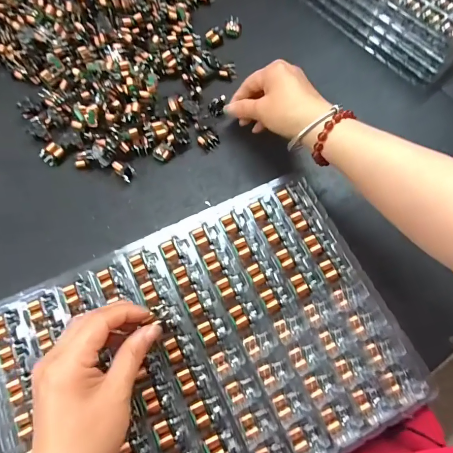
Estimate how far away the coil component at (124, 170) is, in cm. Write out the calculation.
Opposite edges: (113, 161), (132, 178)
True size ≈ 2.8 cm
Size in pixels = √((132 − 113)² + (178 − 161)²) = 25 px
Focal length ≈ 350 px
Depth = focal length × true size ÷ size in pixels = 350 × 2.8 ÷ 25 = 39.2 cm
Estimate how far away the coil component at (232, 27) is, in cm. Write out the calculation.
Opposite edges: (231, 15), (231, 38)
True size ≈ 3.1 cm
Size in pixels = 38 − 15 = 23 px
Depth = focal length × true size ÷ size in pixels = 350 × 3.1 ÷ 23 = 47.2 cm
